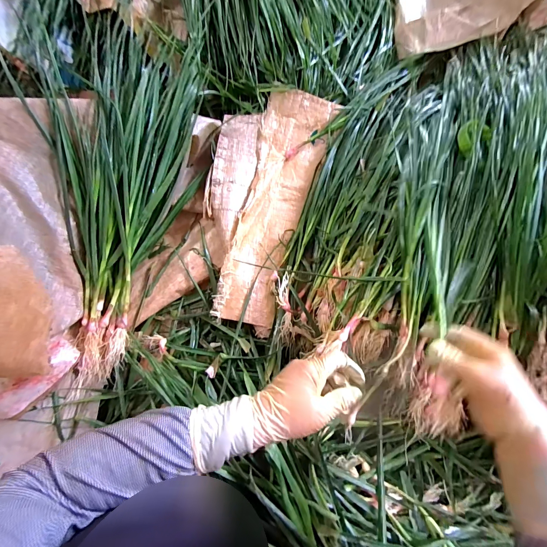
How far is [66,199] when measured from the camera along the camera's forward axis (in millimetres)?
559

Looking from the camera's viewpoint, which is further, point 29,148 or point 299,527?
point 29,148

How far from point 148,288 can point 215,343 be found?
0.184 metres

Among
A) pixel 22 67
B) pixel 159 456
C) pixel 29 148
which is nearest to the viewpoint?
pixel 159 456

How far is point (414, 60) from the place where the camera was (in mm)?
678

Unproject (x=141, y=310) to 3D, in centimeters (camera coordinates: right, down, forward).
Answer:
(-27.3, 7.5, 60.4)

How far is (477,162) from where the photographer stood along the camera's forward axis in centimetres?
46.2

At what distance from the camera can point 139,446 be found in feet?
0.845

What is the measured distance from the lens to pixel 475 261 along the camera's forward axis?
0.427 metres

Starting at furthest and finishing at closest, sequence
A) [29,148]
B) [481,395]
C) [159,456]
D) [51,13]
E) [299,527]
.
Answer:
[51,13]
[29,148]
[299,527]
[481,395]
[159,456]

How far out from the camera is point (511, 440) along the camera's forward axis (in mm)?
270

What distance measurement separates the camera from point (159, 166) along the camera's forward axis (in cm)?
58.1

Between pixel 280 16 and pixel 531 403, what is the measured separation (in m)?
0.776

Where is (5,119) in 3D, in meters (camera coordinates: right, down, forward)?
(-0.476, -0.274, 0.522)

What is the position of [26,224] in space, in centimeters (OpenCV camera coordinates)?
(-44.7, -8.8, 53.1)

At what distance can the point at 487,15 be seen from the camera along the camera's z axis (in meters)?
0.656

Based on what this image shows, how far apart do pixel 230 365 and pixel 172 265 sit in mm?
249

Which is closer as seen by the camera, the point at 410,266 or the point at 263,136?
the point at 410,266

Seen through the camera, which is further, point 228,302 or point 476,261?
point 228,302

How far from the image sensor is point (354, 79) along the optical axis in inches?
27.10

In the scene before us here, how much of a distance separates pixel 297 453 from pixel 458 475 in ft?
0.885

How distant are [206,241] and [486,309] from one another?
513 mm

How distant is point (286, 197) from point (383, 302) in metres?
0.324
